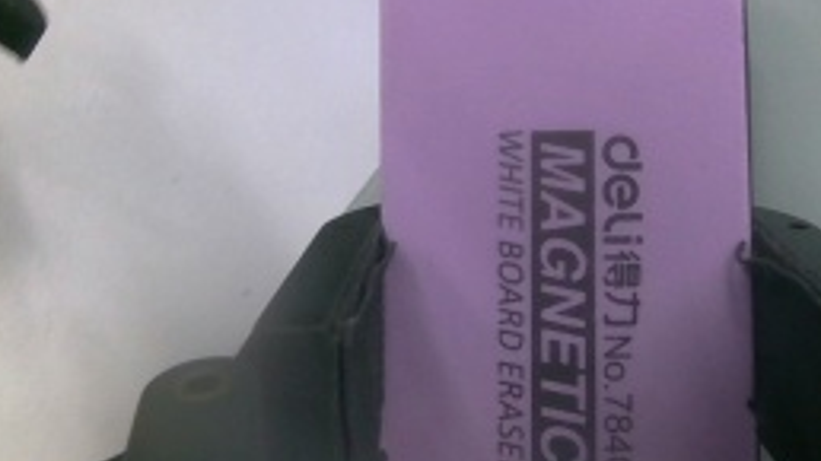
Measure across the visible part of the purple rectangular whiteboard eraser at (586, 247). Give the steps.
True span ≈ 4.3 cm
Edge pixels: (396, 247), (736, 247)
Span in pixels = 736 − 396 = 340 px
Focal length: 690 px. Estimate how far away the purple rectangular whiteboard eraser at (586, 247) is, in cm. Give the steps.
Depth = focal length × true span ÷ span in pixels = 690 × 4.3 ÷ 340 = 8.7 cm
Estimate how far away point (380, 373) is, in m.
0.087
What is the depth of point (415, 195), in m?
0.089
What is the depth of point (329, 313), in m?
0.072
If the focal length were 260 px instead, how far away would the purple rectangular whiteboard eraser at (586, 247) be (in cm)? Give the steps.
Depth = focal length × true span ÷ span in pixels = 260 × 4.3 ÷ 340 = 3.3 cm
